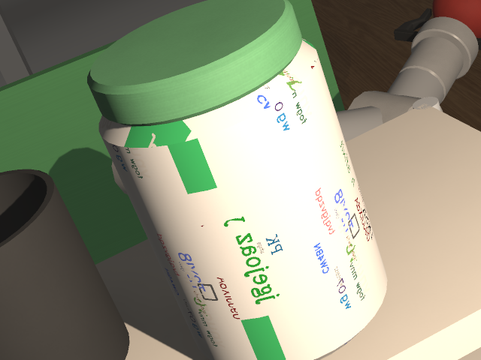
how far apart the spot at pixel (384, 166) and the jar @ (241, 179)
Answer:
6.5 inches
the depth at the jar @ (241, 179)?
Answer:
11.3 inches
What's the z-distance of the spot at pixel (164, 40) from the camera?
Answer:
12.2 inches
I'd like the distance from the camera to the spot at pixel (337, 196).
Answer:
12.2 inches
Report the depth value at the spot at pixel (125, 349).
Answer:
14.7 inches
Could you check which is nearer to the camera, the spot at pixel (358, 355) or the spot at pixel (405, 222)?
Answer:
the spot at pixel (358, 355)
